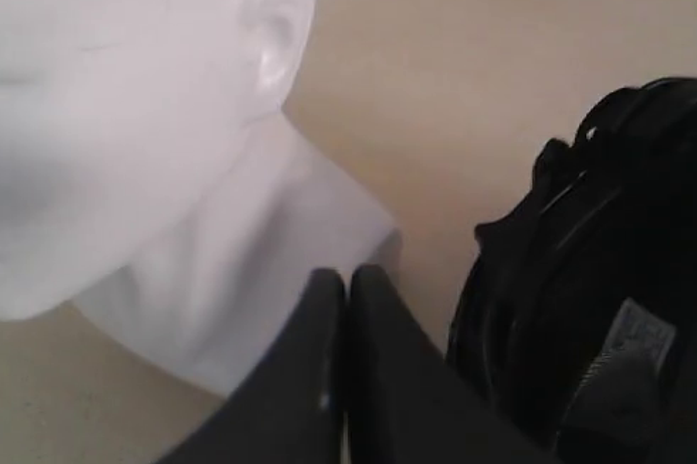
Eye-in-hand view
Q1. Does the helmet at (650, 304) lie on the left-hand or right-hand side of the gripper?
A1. right

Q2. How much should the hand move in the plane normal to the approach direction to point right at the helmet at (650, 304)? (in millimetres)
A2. right: 141 millimetres, down: 116 millimetres

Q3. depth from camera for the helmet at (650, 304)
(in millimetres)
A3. 324 millimetres

